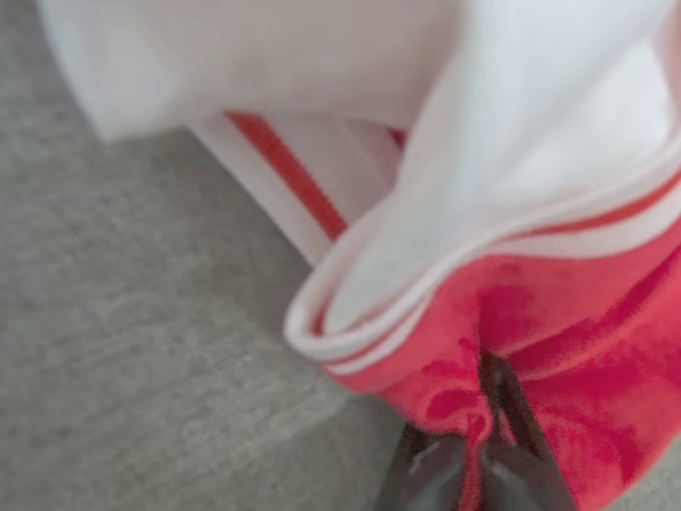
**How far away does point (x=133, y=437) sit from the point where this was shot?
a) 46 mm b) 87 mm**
b

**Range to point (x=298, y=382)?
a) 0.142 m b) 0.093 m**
b

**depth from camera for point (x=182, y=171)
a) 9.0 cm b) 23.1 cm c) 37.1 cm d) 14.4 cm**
a

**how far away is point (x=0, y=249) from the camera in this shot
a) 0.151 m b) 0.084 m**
b

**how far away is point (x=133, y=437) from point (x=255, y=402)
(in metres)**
0.017 m

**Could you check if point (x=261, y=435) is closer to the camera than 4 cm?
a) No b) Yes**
a

